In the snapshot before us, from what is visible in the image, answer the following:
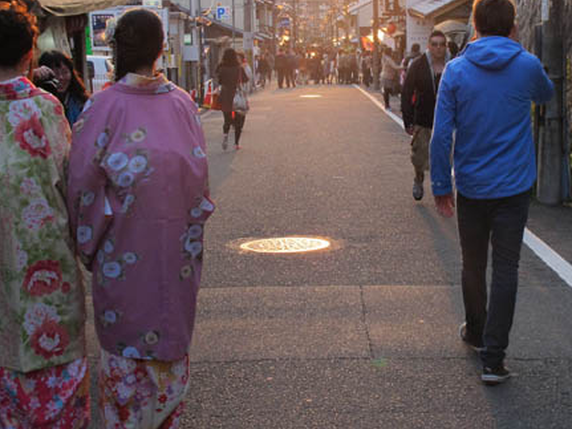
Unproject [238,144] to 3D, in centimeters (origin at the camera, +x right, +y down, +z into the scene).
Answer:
(-84, -125, 1788)

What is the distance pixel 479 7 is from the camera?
5.26m

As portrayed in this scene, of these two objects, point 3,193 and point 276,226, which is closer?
point 3,193

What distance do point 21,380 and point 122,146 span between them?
1.04 meters

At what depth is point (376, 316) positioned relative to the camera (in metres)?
6.39

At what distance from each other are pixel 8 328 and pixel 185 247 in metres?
0.77

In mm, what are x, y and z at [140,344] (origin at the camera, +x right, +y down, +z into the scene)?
(-584, 521, 4100)

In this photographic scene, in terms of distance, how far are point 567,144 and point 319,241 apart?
387 centimetres

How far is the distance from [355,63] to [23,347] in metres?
48.5

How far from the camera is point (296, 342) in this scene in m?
5.84

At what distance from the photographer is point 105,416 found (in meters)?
4.19

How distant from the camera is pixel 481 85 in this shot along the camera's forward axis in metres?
5.12

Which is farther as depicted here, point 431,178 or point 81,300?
point 431,178

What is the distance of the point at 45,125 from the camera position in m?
4.10

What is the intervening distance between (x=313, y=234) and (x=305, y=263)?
1324 millimetres

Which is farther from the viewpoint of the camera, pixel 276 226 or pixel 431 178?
pixel 276 226

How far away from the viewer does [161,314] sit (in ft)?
13.5

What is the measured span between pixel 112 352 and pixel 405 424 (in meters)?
1.36

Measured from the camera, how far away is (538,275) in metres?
7.59

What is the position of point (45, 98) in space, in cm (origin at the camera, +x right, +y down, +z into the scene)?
(-98, -47, 416)

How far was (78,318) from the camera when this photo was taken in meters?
4.23

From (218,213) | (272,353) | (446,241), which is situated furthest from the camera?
(218,213)

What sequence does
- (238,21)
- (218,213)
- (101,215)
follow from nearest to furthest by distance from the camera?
(101,215)
(218,213)
(238,21)
